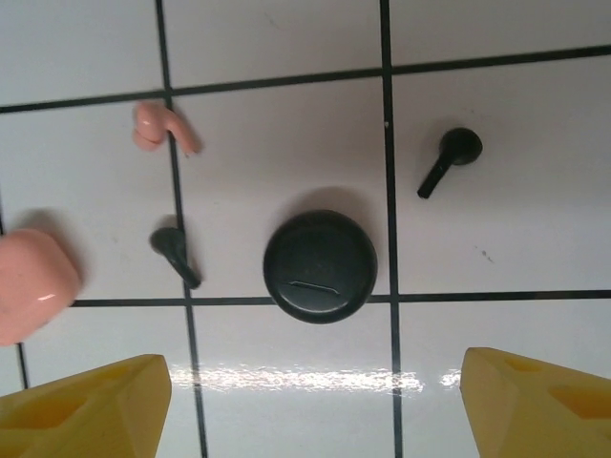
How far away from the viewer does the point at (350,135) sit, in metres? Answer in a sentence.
The distance between the lens and the point at (350,135) is 0.166 metres.
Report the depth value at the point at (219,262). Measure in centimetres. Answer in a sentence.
Seen from the camera, the point at (219,262) lies at a depth of 18.2 centimetres.
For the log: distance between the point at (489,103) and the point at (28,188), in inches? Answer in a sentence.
The segment joining the point at (489,103) and the point at (28,188) has a length of 8.8 inches.
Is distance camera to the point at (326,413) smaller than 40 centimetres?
Yep.
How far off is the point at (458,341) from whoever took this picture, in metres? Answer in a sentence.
Seen from the camera, the point at (458,341) lies at a depth of 0.172 metres.
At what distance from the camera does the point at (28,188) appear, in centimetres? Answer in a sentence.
The point at (28,188) lies at roughly 19.0 centimetres from the camera.
